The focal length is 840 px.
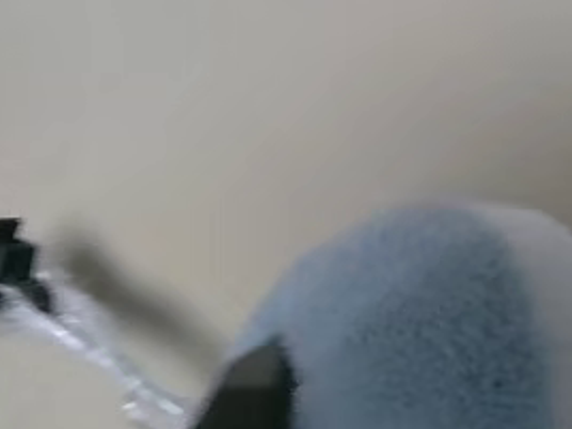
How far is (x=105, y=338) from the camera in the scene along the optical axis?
155 mm

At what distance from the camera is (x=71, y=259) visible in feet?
0.52

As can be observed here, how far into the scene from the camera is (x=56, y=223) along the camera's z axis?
160 millimetres

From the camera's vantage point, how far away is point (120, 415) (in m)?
0.16

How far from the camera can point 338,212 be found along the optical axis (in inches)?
6.14
